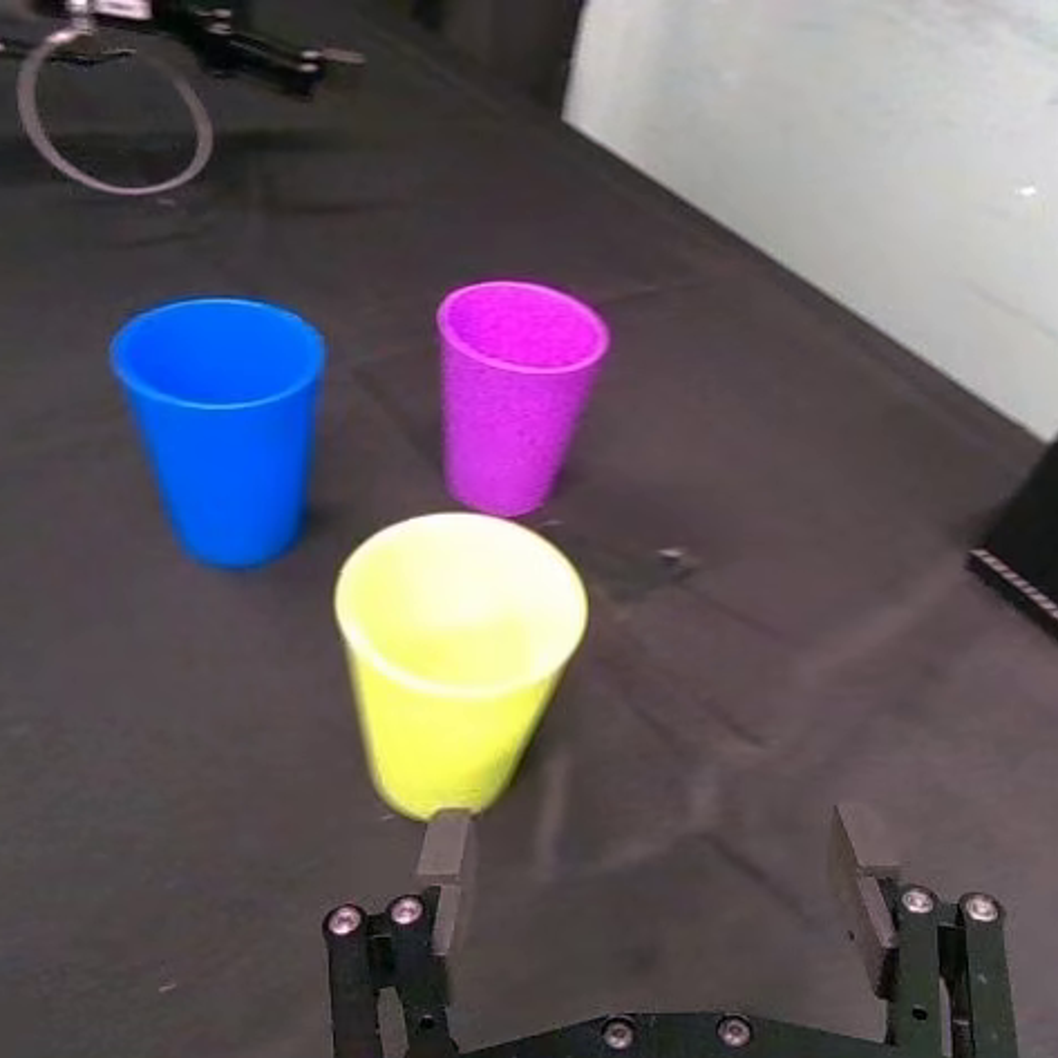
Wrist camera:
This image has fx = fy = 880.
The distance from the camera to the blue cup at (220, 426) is 0.272 m.
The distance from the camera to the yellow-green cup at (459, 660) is 0.280 m.
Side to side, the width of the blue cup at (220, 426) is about 0.054 m.
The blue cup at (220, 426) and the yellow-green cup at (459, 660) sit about 0.104 m from each other.
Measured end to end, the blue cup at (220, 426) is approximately 0.093 m.
